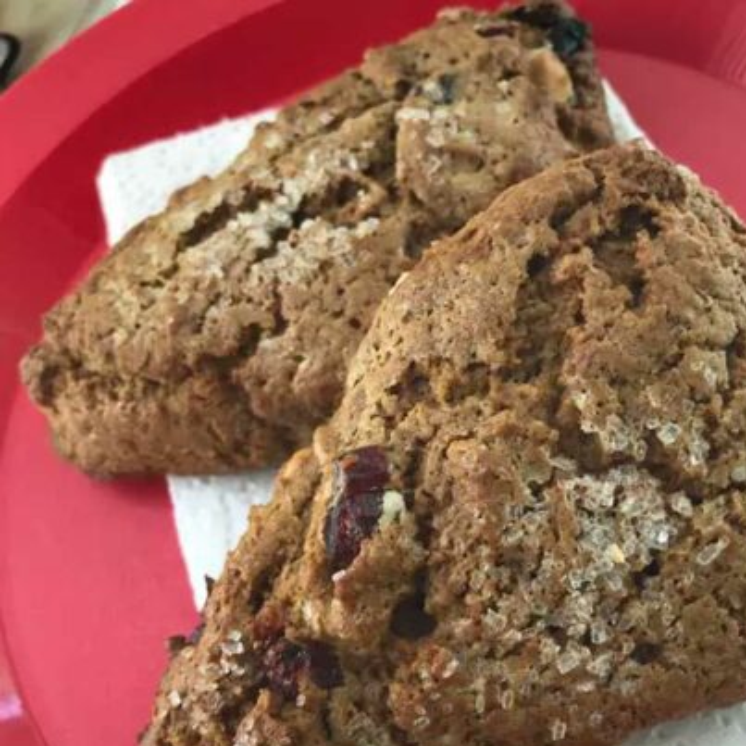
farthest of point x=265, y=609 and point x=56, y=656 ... point x=56, y=656
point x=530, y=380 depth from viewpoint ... 248mm
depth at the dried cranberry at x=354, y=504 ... 241mm
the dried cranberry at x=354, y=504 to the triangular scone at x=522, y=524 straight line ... 21mm
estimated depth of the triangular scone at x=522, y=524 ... 240mm
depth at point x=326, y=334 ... 275mm
